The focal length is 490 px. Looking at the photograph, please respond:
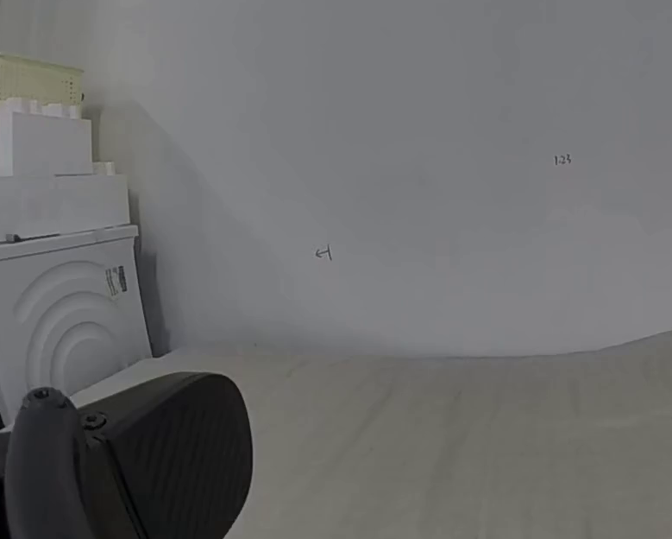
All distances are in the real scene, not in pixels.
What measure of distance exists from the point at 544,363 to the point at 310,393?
20.49 inches

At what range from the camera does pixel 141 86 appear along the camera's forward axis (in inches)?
60.53

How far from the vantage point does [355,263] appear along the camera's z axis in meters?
1.32

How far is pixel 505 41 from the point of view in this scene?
1.04 metres

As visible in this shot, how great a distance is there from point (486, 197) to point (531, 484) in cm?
72.2

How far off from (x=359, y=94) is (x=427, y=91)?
185mm

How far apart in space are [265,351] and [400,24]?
948 millimetres

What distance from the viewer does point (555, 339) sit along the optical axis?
1145 millimetres

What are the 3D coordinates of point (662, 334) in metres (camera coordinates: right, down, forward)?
(0.767, 0.202, 1.014)

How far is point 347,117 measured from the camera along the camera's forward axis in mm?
1250

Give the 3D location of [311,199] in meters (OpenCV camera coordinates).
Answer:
(-0.067, -0.185, 1.337)

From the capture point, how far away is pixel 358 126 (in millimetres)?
1242

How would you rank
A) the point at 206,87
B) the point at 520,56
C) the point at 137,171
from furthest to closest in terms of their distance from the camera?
the point at 137,171
the point at 206,87
the point at 520,56

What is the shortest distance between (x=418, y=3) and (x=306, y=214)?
0.64 meters

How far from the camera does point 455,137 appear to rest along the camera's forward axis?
3.757 ft

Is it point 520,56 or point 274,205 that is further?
point 274,205

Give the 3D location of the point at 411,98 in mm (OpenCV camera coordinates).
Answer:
(180, -427, 1169)

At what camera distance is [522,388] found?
939 millimetres

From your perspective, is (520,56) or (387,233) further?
(387,233)

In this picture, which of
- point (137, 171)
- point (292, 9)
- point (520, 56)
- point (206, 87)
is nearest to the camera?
point (520, 56)

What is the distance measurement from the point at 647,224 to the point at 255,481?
3.280ft

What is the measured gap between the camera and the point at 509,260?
1.15 meters

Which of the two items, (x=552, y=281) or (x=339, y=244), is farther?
(x=339, y=244)
